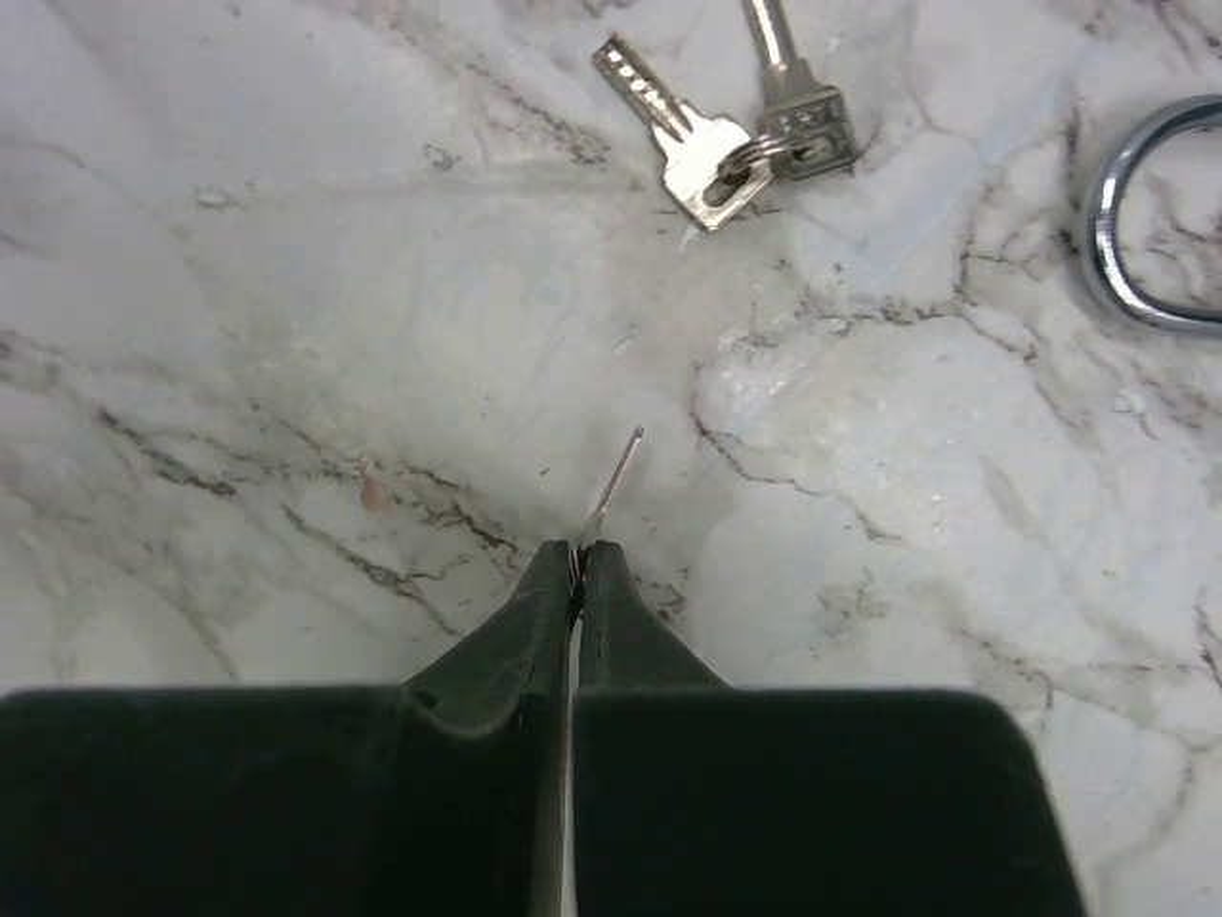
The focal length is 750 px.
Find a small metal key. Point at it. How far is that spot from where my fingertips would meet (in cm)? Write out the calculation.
Where the fingertips would meet: at (585, 562), depth ≈ 14.9 cm
Small metal key: at (694, 142), depth ≈ 14.5 cm
Forward = object depth − fingertip depth = 14.5 − 14.9 = -0.4 cm
Right of the fingertips ≈ 2.1 cm
Down from the fingertips ≈ -8.2 cm
Straight-line distance = √(forward² + right² + down²) = √((-0.4)² + 2.1² + (-8.2)²) = 8.5 cm
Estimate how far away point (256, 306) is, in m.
0.15
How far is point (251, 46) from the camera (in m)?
0.14
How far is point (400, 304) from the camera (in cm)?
14.9
